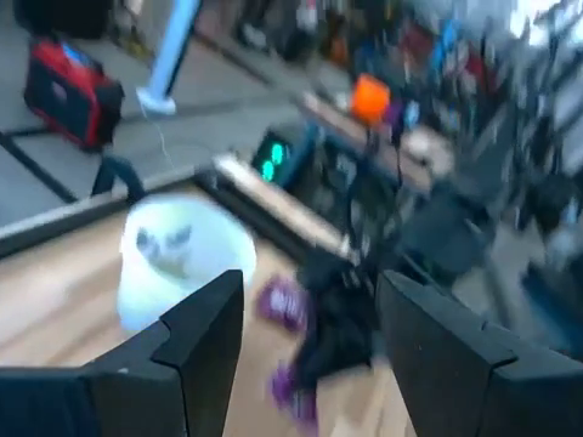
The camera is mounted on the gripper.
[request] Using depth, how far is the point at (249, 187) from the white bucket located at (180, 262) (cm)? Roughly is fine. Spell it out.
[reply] thirty-two centimetres
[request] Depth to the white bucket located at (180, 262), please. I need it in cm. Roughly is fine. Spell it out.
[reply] fifty-one centimetres
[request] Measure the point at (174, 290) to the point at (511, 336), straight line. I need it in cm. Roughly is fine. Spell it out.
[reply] thirty-four centimetres
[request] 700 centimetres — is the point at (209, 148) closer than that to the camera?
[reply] yes
